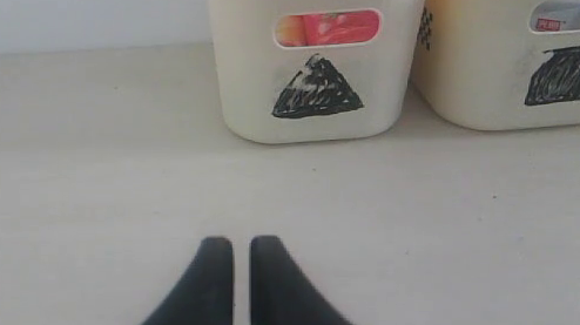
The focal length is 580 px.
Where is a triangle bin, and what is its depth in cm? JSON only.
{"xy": [247, 63], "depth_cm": 43.8}
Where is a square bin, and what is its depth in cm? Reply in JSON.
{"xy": [481, 53], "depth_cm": 45.2}
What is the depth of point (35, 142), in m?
0.504
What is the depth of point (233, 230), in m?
0.398
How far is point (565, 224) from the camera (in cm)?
37.8
